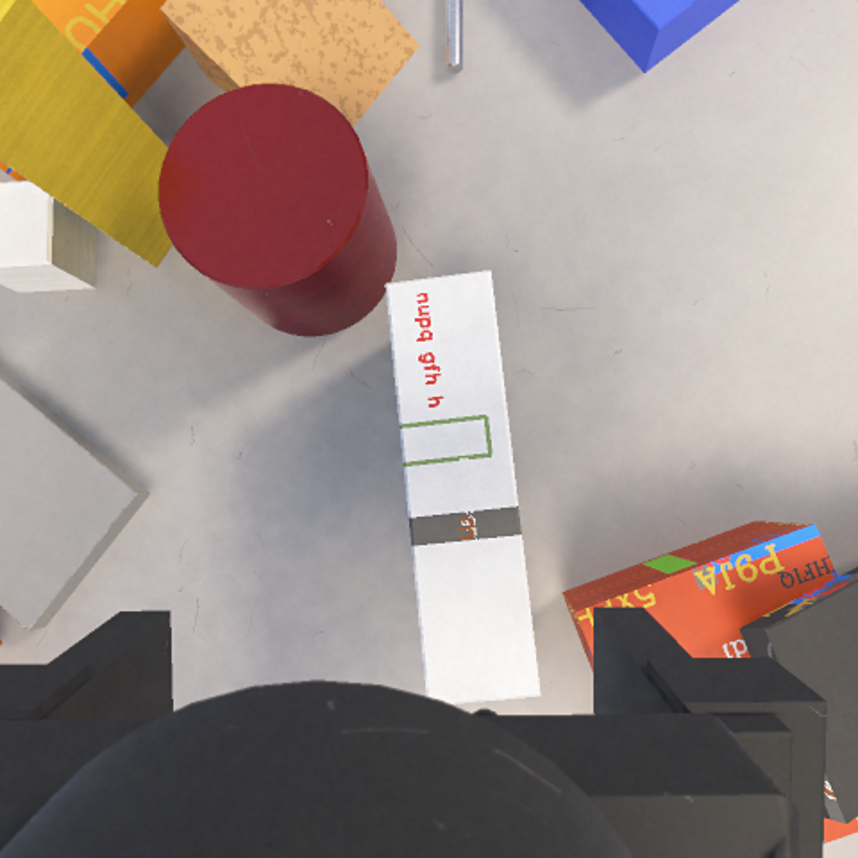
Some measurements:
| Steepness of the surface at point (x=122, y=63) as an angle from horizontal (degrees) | 90 deg |
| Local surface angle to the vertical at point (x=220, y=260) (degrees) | 90 deg |
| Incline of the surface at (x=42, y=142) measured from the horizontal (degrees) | 90 deg |
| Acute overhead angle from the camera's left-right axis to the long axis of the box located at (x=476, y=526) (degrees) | 84 deg |
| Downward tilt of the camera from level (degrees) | 82 deg |
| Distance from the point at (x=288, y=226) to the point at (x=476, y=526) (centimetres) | 9 cm |
